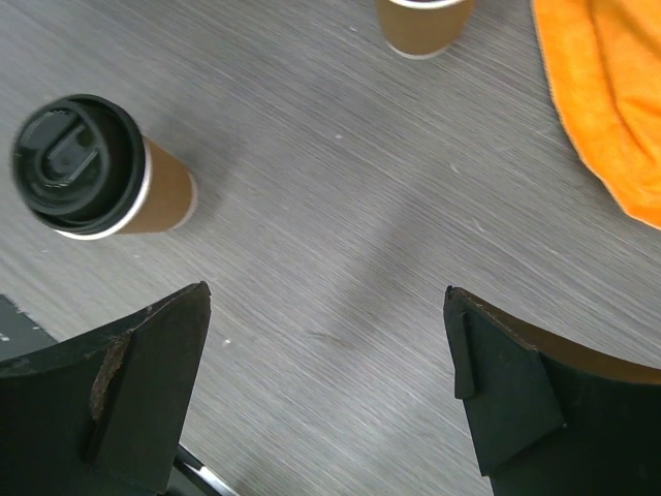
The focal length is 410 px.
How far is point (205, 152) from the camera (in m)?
0.349
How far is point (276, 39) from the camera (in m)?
0.344
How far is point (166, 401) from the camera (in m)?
0.112
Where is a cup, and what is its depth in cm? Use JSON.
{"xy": [95, 180], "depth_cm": 23.9}
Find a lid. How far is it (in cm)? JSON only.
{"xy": [74, 150], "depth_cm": 24.6}
